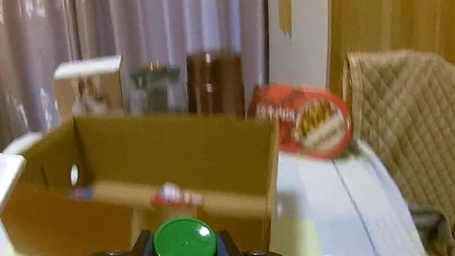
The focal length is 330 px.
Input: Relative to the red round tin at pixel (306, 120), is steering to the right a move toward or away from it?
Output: Toward.
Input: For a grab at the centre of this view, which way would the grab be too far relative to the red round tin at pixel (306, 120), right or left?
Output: Left.
